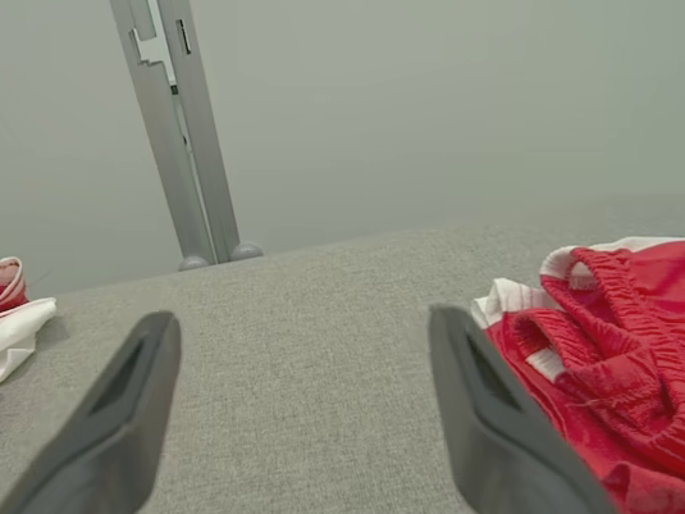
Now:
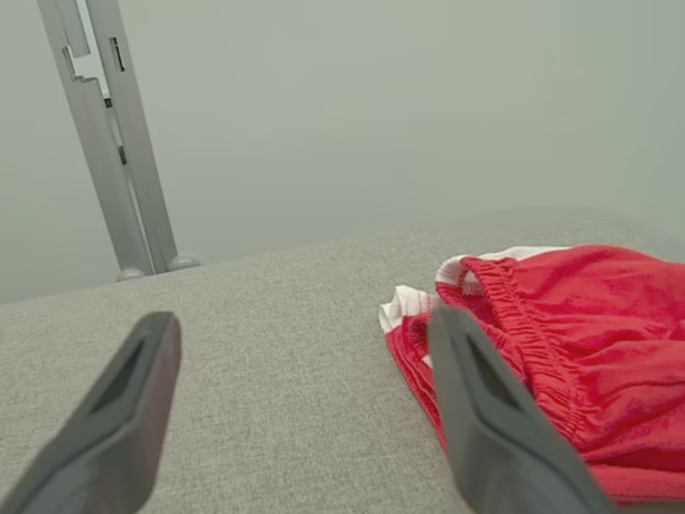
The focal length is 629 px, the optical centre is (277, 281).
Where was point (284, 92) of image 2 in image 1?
[353, 75]
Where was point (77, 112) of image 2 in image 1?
[142, 96]
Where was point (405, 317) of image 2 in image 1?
[505, 312]
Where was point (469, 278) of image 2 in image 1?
[578, 271]
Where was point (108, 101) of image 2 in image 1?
[174, 87]
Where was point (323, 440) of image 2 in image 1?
[420, 446]
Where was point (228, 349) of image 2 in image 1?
[309, 344]
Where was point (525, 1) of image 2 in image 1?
out of view
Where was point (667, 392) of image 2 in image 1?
out of view
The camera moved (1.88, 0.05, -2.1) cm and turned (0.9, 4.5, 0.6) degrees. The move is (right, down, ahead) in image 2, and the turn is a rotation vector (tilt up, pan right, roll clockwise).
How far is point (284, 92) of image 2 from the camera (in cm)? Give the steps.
In image 1: (353, 75)
Lens distortion: small
Corrected for the turn = (353, 75) rotated by (-0.9, -4.5, -0.6) degrees = (301, 87)
Disparity in x = 301 - 284 = 17 px
Pixels from centre = 301 - 277 = 24 px
Depth = (focal length · move right - pixels from centre · move ahead) / disparity = (629 · 1.88 - 24 · (-2.1)) / 17 = (1182.52 - (-50.4)) / 17 = 1232.92 / 17 = 72.5 cm
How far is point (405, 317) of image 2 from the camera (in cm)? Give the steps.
In image 1: (505, 312)
Lens distortion: small
Corrected for the turn = (505, 312) rotated by (-0.9, -4.5, -0.6) degrees = (451, 319)
Disparity in x = 451 - 405 = 46 px
Pixels from centre = 451 - 277 = 174 px
Depth = (focal length · move right - pixels from centre · move ahead) / disparity = (629 · 1.88 - 174 · (-2.1)) / 46 = (1182.52 - (-365.4)) / 46 = 1547.92 / 46 = 33.7 cm
